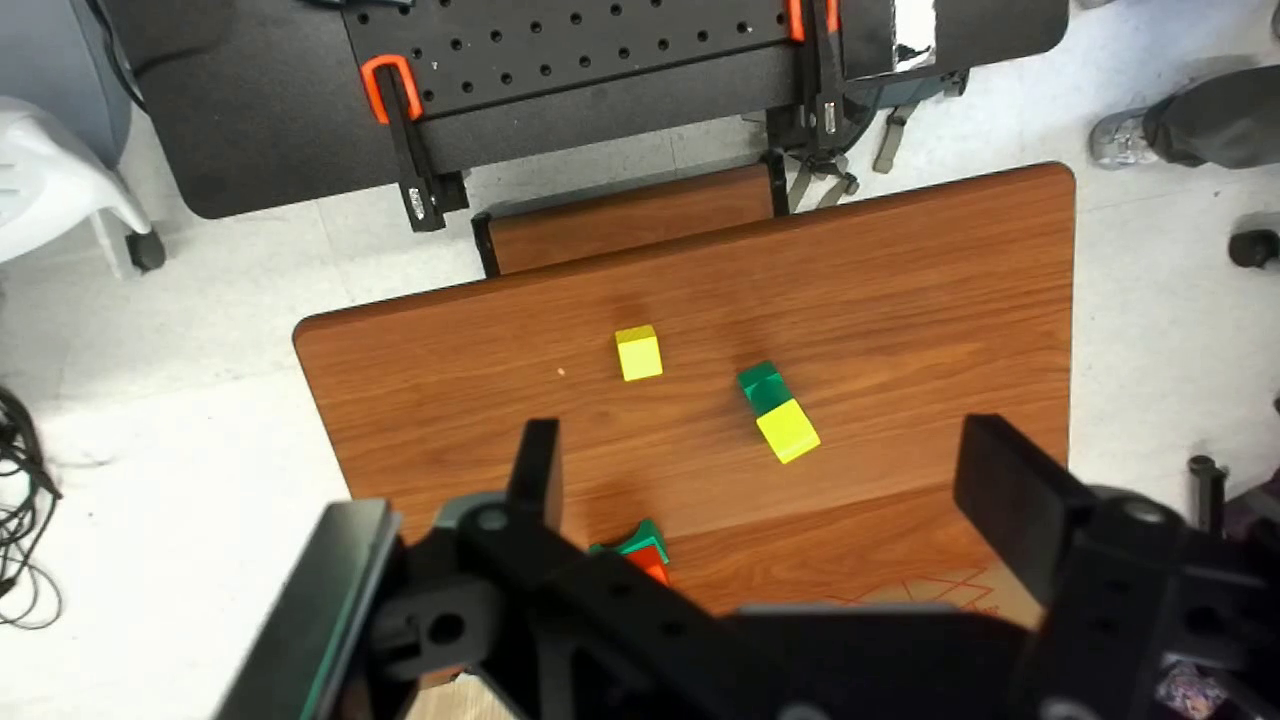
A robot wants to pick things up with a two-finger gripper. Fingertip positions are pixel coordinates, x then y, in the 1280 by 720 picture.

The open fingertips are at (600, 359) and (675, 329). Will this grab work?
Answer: Yes

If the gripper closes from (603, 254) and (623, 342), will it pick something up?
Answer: No

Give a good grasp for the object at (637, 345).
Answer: [[606, 355], [669, 341]]

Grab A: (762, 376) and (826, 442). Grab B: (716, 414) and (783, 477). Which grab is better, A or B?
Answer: A

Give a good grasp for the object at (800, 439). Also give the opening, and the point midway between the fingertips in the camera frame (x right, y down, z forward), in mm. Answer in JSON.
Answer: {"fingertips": [[751, 440], [814, 401]], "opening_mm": 51, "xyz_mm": [98, 41, 507]}

